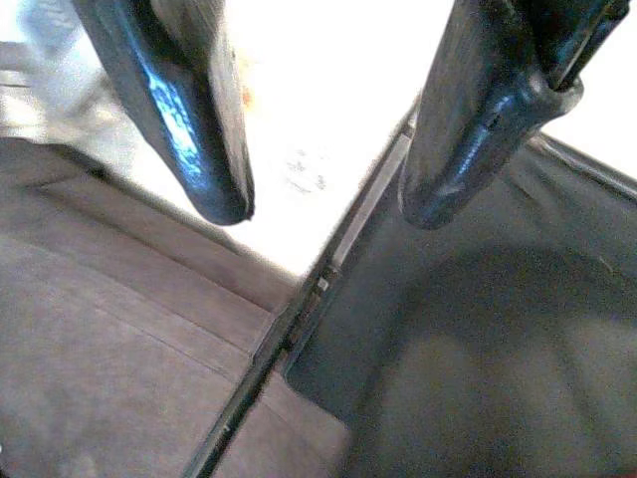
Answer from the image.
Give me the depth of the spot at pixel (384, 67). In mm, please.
Around 678 mm
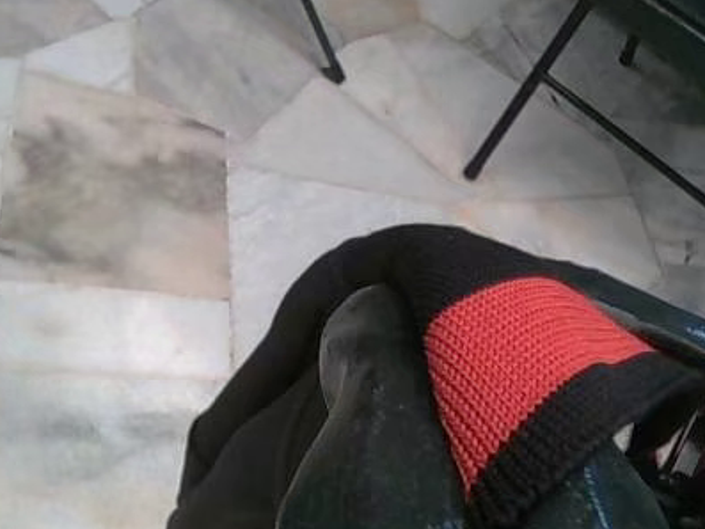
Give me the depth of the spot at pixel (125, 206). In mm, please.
Around 1000 mm
